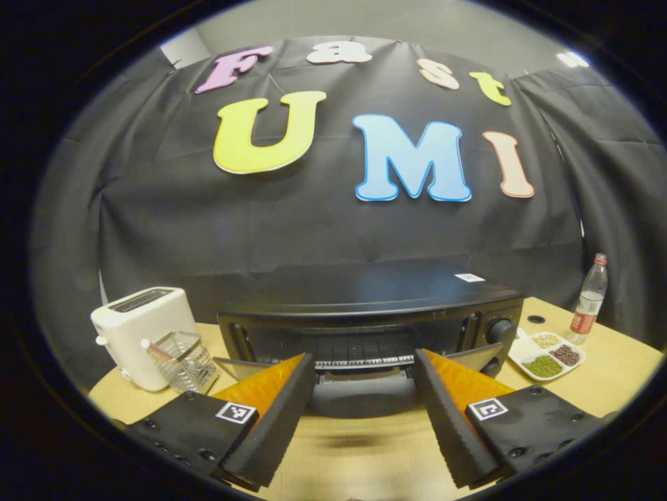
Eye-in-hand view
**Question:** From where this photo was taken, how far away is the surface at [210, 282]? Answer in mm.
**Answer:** 561

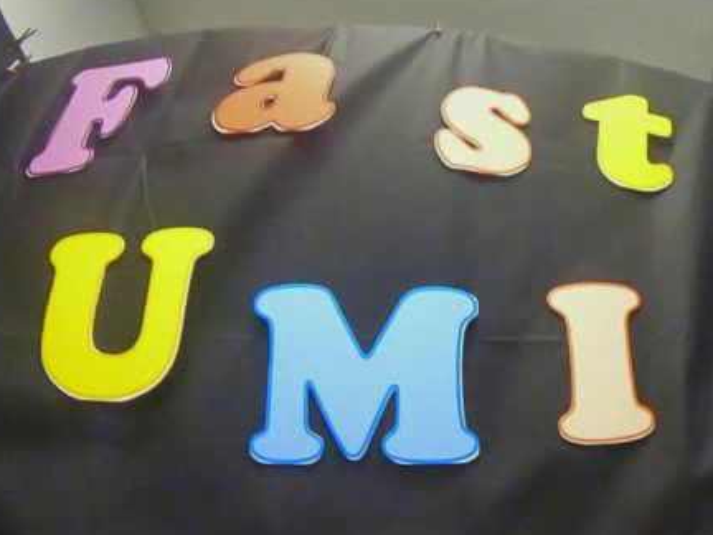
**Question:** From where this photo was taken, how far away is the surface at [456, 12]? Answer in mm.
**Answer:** 1311

